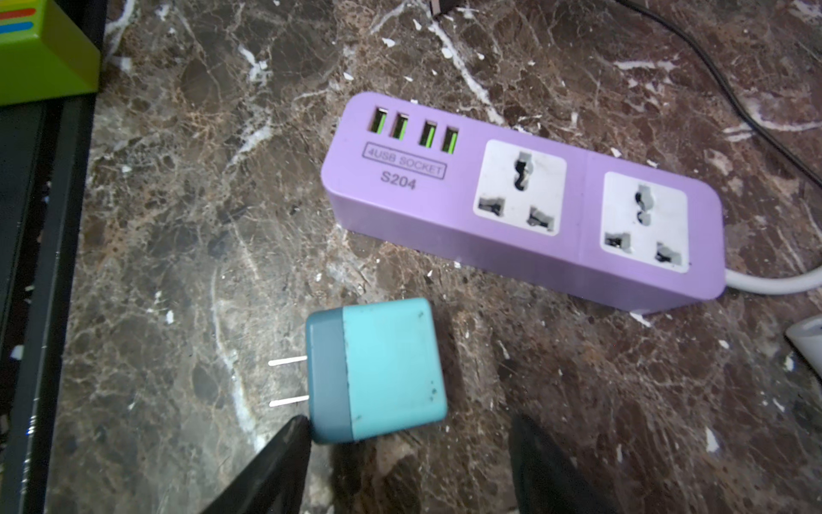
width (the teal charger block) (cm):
4.5
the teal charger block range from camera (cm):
9.8
